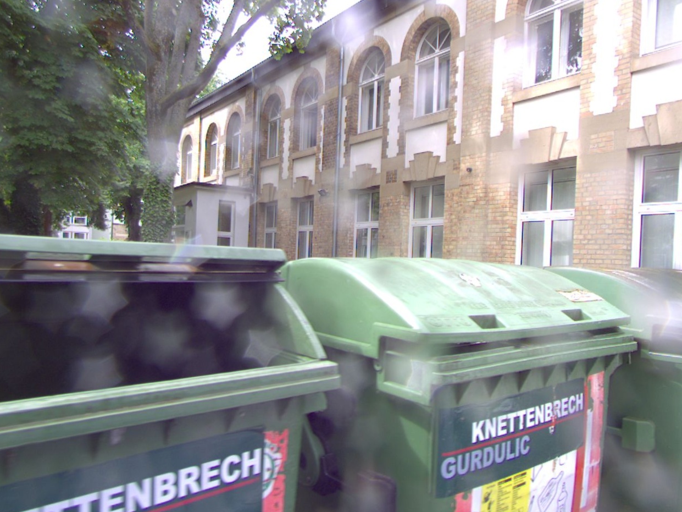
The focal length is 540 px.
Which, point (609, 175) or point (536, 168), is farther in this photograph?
point (536, 168)

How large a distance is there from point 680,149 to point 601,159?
1029 mm

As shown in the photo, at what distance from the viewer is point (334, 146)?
1464cm

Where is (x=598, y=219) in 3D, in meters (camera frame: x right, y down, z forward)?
(4.11, -0.57, 9.04)

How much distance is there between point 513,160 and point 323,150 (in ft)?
19.5

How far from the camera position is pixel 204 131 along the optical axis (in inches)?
885

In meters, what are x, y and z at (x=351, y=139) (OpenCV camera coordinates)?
(0.26, -2.94, 14.32)

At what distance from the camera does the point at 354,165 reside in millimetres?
13964

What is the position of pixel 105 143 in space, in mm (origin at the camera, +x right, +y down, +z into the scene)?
(-5700, -2603, 12715)

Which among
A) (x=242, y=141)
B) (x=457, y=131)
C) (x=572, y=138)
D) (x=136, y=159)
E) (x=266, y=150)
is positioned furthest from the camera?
(x=136, y=159)

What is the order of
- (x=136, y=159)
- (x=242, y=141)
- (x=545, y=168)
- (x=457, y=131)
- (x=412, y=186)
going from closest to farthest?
(x=545, y=168) < (x=457, y=131) < (x=412, y=186) < (x=242, y=141) < (x=136, y=159)

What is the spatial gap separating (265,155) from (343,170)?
14.4ft

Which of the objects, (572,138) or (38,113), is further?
(38,113)

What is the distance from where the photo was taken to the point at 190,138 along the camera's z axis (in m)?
23.4

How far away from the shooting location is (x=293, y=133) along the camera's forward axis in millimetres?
16804

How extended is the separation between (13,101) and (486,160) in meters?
10.5

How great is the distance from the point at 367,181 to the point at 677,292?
474 inches

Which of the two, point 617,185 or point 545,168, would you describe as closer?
point 617,185

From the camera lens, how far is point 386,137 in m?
13.1

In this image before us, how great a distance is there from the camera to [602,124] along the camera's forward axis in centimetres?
904

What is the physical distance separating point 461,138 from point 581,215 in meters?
2.96

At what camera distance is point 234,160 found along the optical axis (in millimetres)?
19817

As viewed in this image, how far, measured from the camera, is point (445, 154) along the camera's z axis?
38.2ft
